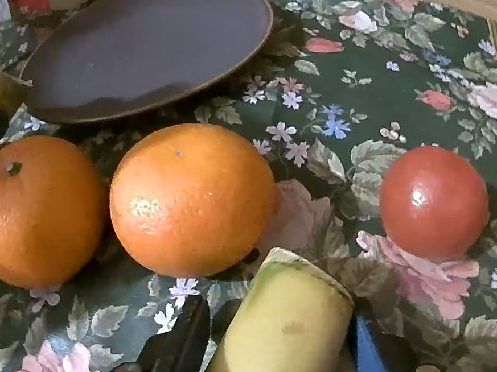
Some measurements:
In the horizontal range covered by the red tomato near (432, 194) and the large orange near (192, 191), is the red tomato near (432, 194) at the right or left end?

Right.

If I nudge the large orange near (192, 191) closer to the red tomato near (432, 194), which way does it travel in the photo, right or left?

Right.

